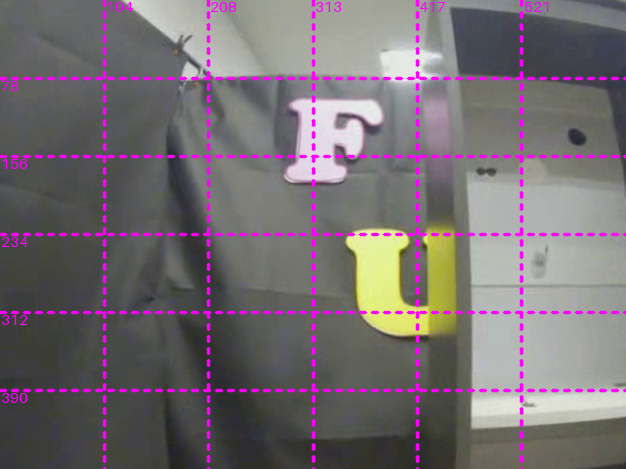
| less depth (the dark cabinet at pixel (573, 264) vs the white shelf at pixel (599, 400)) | the white shelf |
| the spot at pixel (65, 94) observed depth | 107.2 cm |
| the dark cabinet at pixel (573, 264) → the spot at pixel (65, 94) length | 132.9 cm |
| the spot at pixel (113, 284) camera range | 112.8 cm |
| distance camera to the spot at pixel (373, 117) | 143.2 cm |
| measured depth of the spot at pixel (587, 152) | 79.9 cm |
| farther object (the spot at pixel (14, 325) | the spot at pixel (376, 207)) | the spot at pixel (376, 207) |
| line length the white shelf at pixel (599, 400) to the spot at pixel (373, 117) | 121.2 cm |
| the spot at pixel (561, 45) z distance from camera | 66.5 cm |
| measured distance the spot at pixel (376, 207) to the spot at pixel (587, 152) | 66.8 cm |
